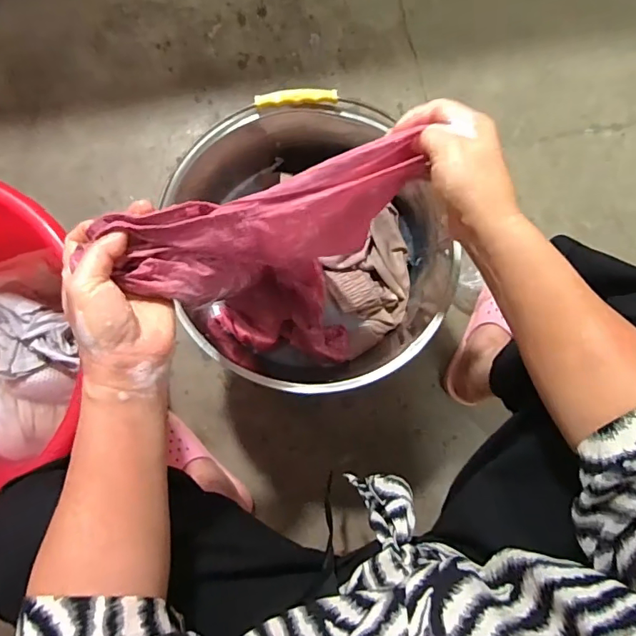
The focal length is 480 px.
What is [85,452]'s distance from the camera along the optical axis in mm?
326

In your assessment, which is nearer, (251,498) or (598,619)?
(598,619)

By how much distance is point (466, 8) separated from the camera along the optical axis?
0.848 m

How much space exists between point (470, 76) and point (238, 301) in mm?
604

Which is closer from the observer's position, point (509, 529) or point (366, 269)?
point (509, 529)

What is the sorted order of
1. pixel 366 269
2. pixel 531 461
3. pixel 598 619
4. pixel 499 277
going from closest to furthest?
pixel 598 619 < pixel 499 277 < pixel 531 461 < pixel 366 269

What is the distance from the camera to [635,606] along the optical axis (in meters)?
0.242

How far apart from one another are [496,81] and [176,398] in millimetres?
779

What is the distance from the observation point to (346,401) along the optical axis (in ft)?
2.642

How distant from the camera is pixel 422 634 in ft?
0.946

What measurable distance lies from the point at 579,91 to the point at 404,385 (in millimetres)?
606

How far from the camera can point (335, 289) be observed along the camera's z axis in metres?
0.612

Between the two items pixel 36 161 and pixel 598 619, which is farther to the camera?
pixel 36 161

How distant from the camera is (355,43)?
2.741 feet

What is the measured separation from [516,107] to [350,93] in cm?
29.3

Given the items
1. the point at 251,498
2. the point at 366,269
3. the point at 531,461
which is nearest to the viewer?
the point at 531,461

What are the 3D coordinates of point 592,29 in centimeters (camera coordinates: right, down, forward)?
(49.5, -52.0, 85.8)

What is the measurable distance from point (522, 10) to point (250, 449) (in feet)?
2.986

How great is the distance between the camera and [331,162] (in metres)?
0.372

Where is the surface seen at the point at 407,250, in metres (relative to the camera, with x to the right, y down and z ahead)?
(0.120, -0.091, 0.639)

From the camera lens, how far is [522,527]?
436mm

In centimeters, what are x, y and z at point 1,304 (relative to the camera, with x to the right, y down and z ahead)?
(-39.6, -1.7, 59.4)

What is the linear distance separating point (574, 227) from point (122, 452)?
804 mm
